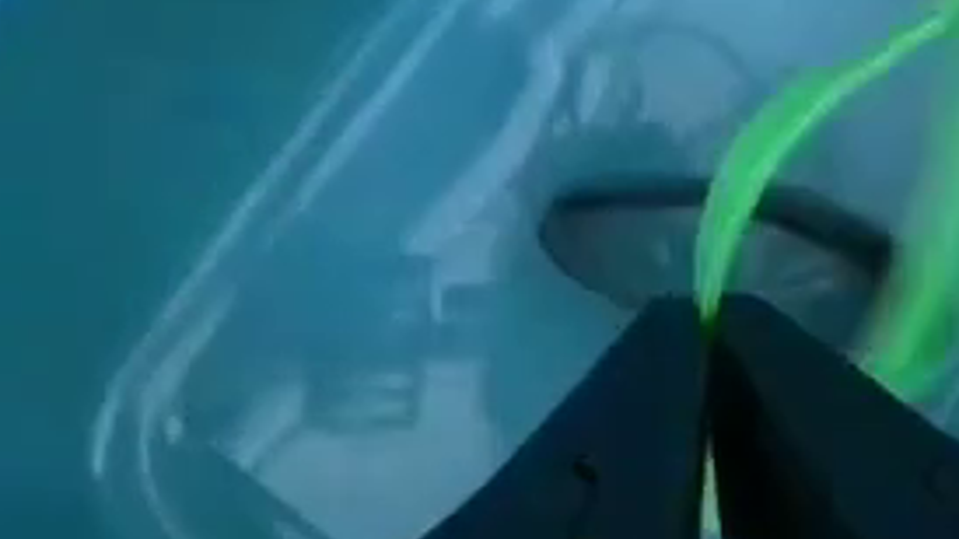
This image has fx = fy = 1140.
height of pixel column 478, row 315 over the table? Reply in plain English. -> Pixel column 478, row 315 is 0.0 cm above the table.
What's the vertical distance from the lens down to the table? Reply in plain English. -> The camera is 18.3 cm above the table.
